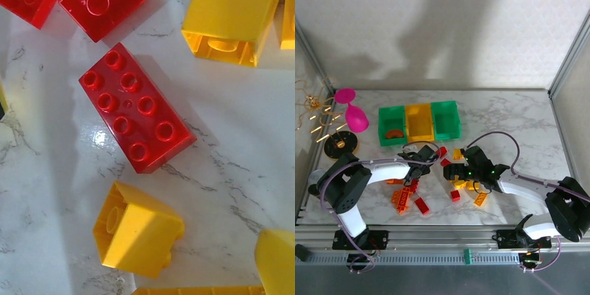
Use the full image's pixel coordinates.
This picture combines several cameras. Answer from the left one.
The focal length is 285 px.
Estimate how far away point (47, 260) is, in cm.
17.7
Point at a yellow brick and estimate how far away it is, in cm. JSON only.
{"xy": [138, 236], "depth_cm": 12.7}
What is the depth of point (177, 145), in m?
0.131
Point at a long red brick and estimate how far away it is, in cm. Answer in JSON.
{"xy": [136, 106], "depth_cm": 14.0}
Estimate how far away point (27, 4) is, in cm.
18.3
